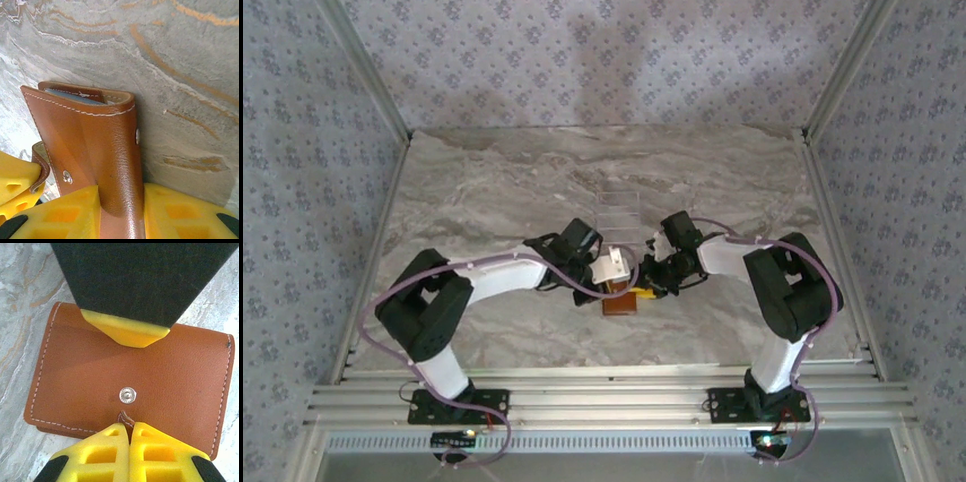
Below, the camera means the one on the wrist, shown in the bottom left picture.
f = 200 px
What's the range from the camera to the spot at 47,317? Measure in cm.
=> Its depth is about 13.0 cm.
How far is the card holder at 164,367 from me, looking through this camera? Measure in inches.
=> It's roughly 4.1 in from the lens.
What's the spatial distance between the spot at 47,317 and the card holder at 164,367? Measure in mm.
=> It comes to 83 mm.
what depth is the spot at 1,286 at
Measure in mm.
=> Somewhere near 133 mm.
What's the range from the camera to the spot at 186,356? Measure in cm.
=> Close to 10.5 cm.
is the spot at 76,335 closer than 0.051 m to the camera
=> no
